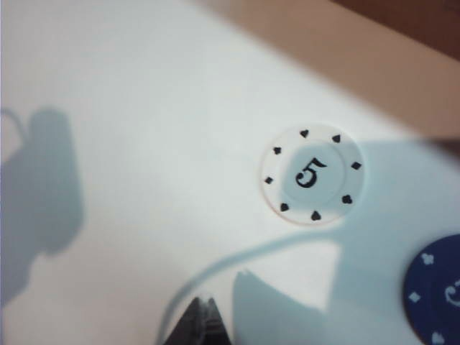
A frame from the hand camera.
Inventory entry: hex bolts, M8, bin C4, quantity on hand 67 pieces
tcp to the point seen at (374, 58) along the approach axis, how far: 6.6 centimetres in the pointing direction.
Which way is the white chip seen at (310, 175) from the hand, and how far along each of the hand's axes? Move 3.7 centimetres right, 1.6 centimetres up and 4.4 centimetres forward.
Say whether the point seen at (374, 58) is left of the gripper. no
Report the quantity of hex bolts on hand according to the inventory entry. There are 67 pieces of M8 hex bolts on hand.
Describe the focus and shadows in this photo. Slightly blurry, with soft bluish shadows
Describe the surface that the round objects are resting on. A plain white surface
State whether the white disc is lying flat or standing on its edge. The white disc is lying flat.
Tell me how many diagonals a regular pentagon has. A regular pentagon has five diagonals.
